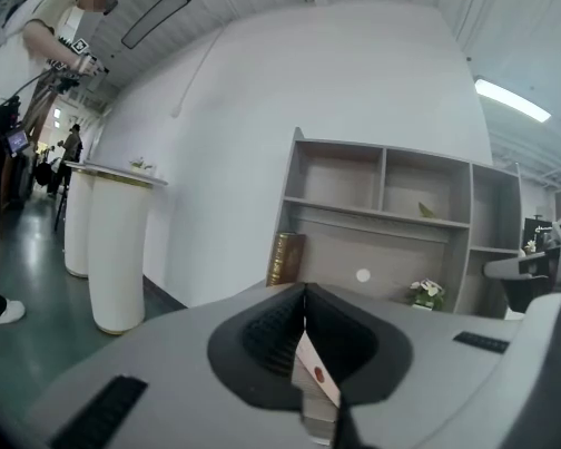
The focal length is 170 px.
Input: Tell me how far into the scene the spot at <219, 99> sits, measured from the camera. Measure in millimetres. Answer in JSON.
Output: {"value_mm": 892}
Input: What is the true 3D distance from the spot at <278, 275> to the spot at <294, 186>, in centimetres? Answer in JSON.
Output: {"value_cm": 31.2}
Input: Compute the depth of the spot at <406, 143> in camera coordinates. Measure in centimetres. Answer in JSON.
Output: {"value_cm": 51.1}
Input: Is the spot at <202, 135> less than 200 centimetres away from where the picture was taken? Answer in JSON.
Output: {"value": true}
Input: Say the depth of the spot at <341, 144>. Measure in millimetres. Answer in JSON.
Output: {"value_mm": 482}
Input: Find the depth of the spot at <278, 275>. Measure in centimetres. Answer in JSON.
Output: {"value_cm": 51.2}
